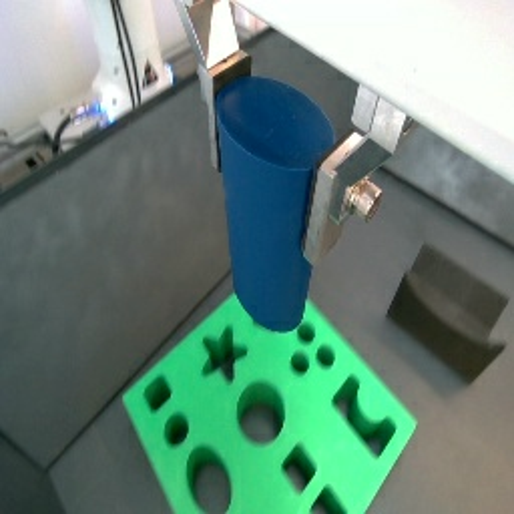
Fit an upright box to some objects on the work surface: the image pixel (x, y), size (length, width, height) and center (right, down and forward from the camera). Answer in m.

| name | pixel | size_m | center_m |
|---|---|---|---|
| dark gray curved block | [446, 308] | [0.118, 0.109, 0.064] | [0.265, 0.047, 0.433] |

